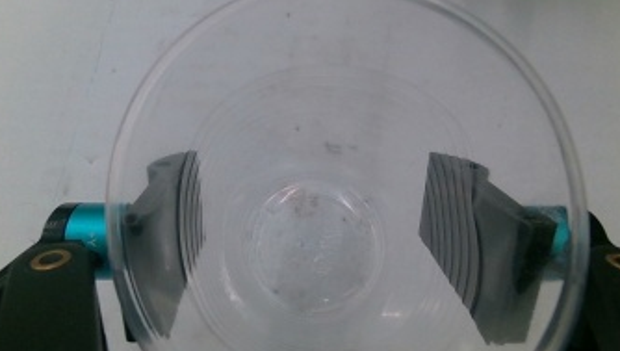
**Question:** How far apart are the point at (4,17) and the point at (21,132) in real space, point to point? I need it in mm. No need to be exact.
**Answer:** 80 millimeters

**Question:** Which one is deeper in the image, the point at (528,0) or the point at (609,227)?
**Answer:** the point at (528,0)

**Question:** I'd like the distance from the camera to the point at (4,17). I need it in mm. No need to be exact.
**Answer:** 227 millimeters

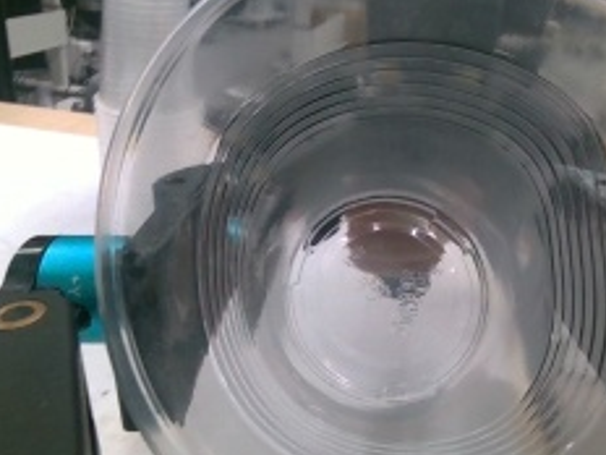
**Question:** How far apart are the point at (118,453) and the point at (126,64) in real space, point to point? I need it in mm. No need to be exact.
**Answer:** 223 millimeters

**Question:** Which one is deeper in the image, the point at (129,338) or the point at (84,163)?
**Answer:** the point at (84,163)

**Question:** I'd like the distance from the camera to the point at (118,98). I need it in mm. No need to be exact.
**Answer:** 359 millimeters

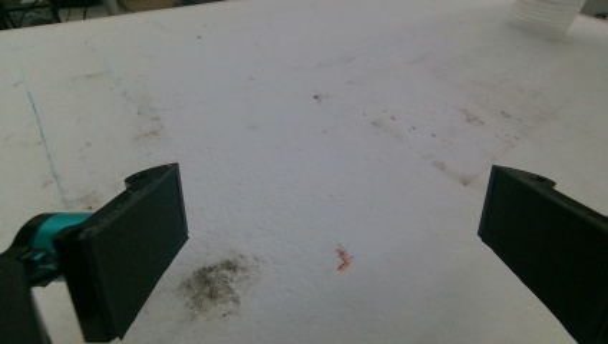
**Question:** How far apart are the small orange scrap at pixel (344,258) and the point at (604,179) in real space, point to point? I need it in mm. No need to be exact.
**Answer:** 178 millimeters

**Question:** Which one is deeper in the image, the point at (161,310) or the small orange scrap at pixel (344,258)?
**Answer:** the small orange scrap at pixel (344,258)

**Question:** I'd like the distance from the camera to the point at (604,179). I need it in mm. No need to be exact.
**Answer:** 190 millimeters

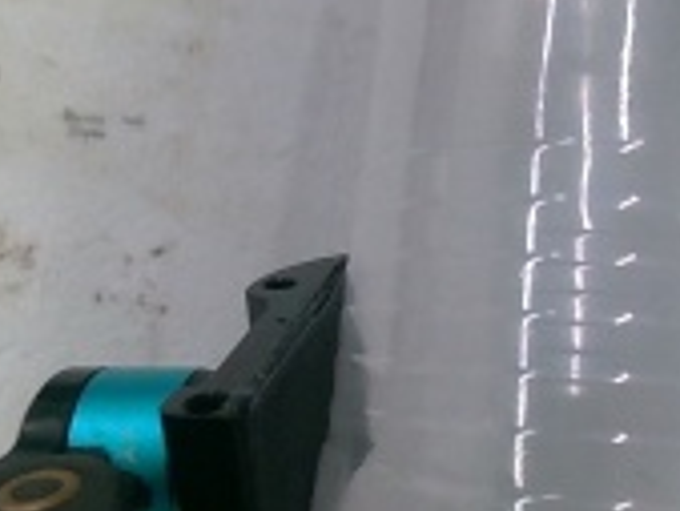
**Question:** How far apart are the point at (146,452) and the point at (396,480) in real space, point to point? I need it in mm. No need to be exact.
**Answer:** 23 millimeters

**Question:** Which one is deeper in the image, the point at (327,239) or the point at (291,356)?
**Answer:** the point at (327,239)

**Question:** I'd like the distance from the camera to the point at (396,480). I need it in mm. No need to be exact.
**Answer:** 83 millimeters

